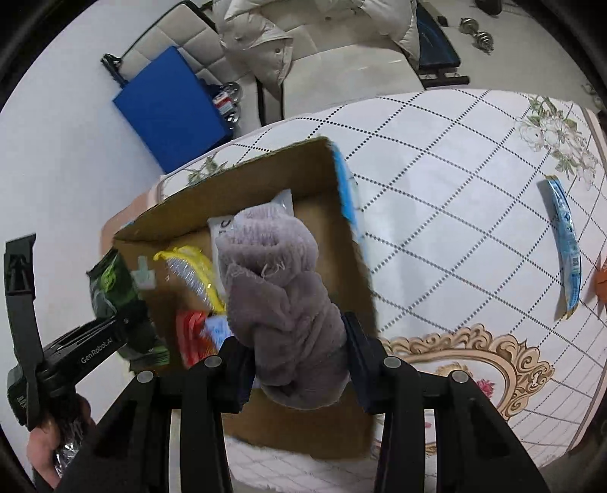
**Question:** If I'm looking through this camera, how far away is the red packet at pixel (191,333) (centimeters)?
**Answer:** Somewhere near 28.2 centimeters.

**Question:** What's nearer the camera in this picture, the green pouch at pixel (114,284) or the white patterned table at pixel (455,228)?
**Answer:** That's the green pouch.

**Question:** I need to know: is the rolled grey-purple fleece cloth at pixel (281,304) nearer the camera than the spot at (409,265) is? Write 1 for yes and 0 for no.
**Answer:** 1

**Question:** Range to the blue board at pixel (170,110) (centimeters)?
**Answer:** 55.1 centimeters or so.

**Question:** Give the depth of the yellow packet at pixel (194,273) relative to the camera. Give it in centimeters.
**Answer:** I'd say 26.4 centimeters.

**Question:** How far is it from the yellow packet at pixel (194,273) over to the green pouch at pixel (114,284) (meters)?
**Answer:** About 0.108 meters, straight-line.

